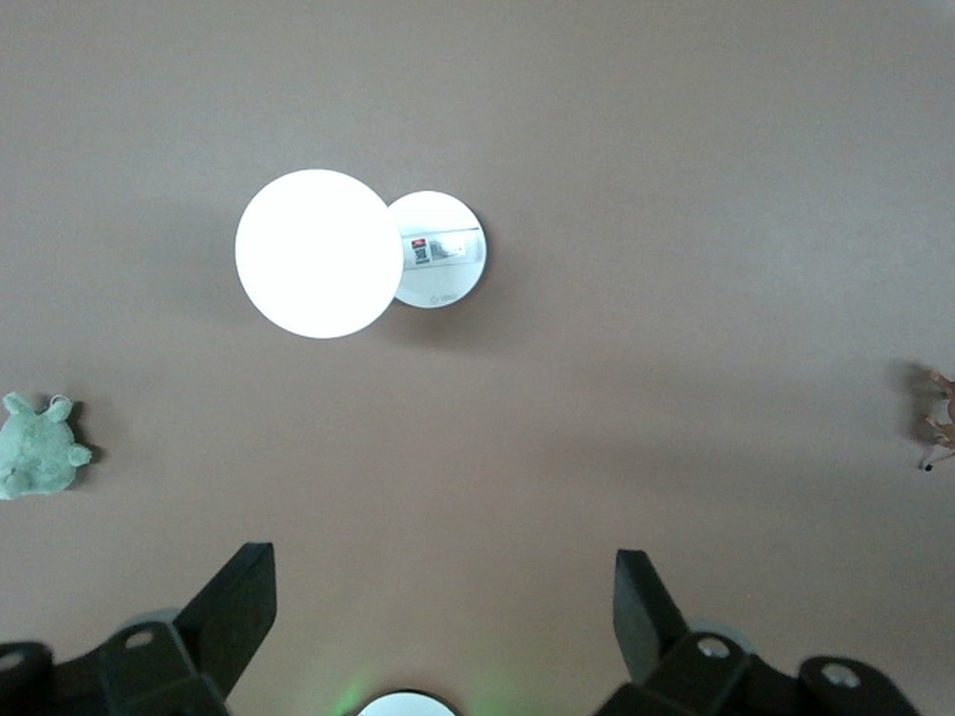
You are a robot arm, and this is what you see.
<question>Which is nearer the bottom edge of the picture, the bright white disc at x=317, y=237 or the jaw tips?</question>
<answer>The jaw tips are nearer the bottom of the picture than the bright white disc at x=317, y=237.</answer>
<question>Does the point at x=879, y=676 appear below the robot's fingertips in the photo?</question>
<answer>Yes.</answer>
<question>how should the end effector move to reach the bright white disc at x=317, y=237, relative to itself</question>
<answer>105 mm to the left, 129 mm up and 249 mm forward in the hand's frame.</answer>
